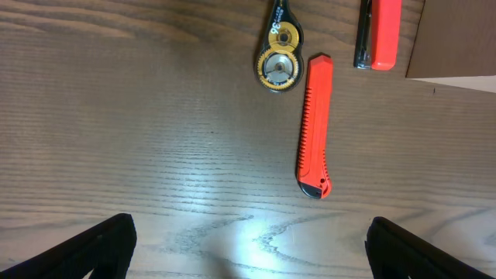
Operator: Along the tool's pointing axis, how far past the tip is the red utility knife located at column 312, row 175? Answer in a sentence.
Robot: The red utility knife located at column 312, row 175 is 5.9 inches ahead.
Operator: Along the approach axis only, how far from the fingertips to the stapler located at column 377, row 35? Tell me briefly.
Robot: 6.5 inches forward.
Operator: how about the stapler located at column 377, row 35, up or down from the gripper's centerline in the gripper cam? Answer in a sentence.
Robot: I'd say up.
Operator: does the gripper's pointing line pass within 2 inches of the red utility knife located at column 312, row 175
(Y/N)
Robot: N.
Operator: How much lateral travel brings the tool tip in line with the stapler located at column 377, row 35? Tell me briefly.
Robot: Estimate: 4.4 inches right.
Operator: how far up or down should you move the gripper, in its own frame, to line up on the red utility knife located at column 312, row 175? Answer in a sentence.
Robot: The gripper's vertical error to the red utility knife located at column 312, row 175, expressed in its own frame, is 3.1 inches down.
